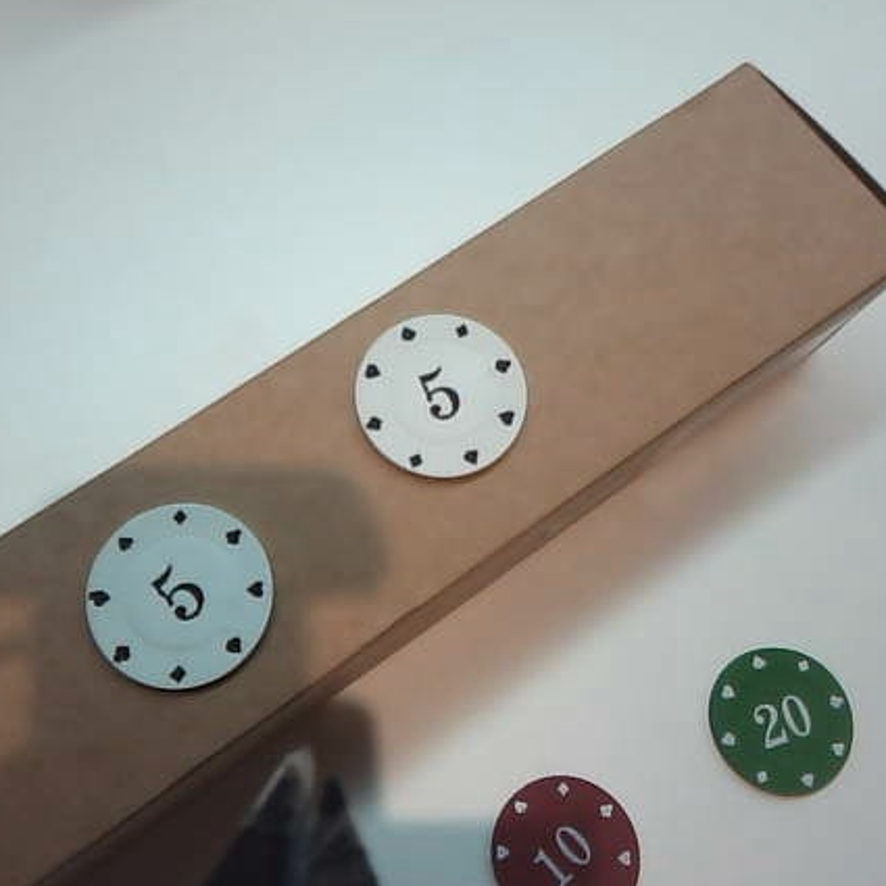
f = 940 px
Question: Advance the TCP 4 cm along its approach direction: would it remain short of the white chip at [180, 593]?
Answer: yes

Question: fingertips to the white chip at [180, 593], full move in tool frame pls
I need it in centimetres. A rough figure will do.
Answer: It's 4 cm left, 4 cm down and 9 cm forward.

